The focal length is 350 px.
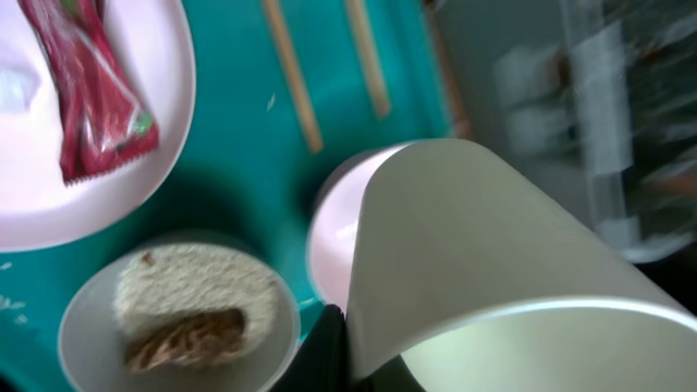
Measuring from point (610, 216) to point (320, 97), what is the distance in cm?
17.3

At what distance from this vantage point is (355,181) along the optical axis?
0.206 meters

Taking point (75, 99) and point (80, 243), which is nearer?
point (75, 99)

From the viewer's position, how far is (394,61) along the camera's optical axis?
219 mm

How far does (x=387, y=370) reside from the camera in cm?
6.0

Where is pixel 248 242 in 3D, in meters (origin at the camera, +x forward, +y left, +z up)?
(0.232, 0.066, -0.030)

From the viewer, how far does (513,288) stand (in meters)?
0.064

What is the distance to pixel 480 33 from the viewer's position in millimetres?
187

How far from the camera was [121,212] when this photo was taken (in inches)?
7.47

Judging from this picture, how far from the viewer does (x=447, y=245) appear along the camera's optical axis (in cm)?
8.1

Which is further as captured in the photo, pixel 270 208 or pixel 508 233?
pixel 270 208

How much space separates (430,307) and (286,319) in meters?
0.186

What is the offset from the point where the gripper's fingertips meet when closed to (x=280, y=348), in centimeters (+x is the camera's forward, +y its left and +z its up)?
(14.1, 4.5, -6.8)

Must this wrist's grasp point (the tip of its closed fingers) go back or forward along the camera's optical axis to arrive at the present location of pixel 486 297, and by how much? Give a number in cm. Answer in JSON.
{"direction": "back", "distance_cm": 3.1}

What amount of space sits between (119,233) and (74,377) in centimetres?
7.7

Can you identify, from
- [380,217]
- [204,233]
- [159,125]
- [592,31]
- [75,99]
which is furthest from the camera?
[204,233]

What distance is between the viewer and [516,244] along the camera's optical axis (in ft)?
0.247

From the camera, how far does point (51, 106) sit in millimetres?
175

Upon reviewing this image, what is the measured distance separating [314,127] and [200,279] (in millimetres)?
119

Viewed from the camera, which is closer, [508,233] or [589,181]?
[508,233]

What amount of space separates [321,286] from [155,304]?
0.349 ft

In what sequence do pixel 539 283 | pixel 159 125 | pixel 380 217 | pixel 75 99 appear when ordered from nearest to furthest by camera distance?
pixel 539 283 < pixel 380 217 < pixel 75 99 < pixel 159 125

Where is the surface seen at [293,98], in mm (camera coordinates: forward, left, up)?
(209, 33, 58)

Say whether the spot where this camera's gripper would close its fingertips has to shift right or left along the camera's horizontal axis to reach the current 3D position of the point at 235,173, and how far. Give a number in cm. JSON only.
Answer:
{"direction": "left", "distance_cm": 6.8}

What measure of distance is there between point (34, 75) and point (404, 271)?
20.1 cm

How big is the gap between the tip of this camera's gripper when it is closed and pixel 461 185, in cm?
5.1

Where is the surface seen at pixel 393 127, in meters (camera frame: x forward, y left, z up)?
(0.234, -0.029, 0.046)
